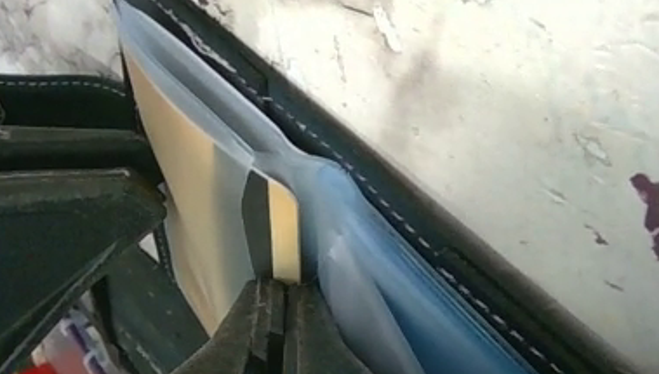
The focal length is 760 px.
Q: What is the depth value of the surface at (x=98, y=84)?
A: 18.7 cm, roughly.
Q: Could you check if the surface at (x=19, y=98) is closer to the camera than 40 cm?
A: Yes.
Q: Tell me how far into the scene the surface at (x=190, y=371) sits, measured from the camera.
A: Depth: 9.7 cm.
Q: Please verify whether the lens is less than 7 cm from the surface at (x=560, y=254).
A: No.
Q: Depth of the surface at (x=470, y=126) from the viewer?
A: Roughly 9.2 cm from the viewpoint.
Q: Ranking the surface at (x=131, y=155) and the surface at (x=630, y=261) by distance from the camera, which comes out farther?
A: The surface at (x=131, y=155) lies farther out.
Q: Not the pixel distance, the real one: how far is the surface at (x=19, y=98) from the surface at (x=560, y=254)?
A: I get 14.5 cm.
